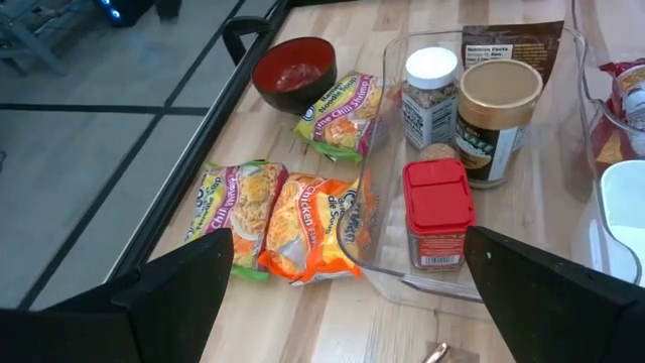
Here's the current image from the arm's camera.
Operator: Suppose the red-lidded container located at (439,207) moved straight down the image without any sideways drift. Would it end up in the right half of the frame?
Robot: yes
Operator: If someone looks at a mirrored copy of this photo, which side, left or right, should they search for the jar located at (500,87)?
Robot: left
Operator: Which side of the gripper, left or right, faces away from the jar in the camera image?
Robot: left
